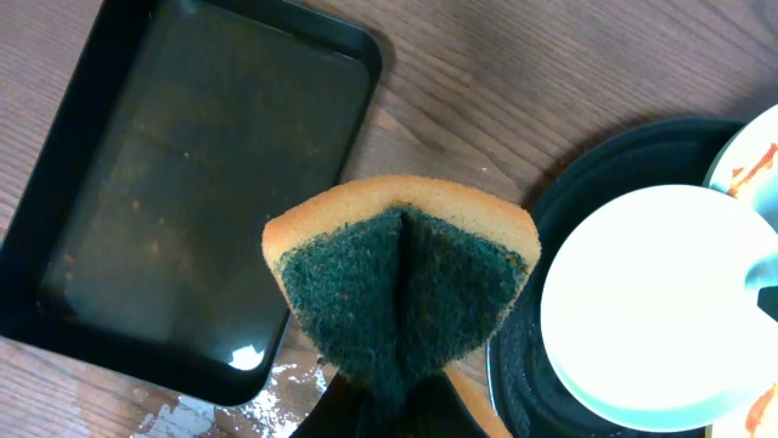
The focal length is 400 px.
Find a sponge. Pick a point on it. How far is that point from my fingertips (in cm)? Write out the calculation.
Where the fingertips would meet: pixel (388, 359), depth ≈ 9.5 cm
Sponge: pixel (404, 253), depth ≈ 7.0 cm
Ahead = object depth - fingertip depth = 7.0 - 9.5 = -2.5 cm
Right of the fingertips ≈ 0.3 cm
Down from the fingertips ≈ -2.8 cm
Distance = √(ahead² + right² + down²) = √((-2.5)² + 0.3² + (-2.8)²) = 3.8 cm
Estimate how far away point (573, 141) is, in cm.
32.4
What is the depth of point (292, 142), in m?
0.30
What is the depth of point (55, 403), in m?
0.28
